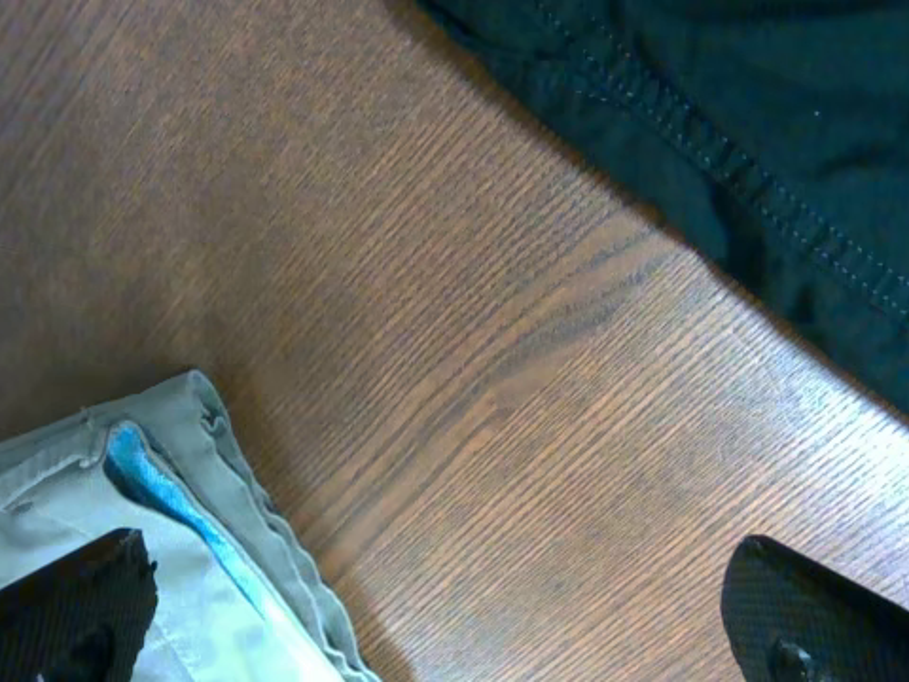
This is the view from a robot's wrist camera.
In the plane at right angles to the fingers, the tool must move to align with the cloth at pixel (824, 129) by 11 centimeters to the right and 5 centimeters up.
The gripper's remaining advance to be level with the cloth at pixel (824, 129) is 11 centimeters.
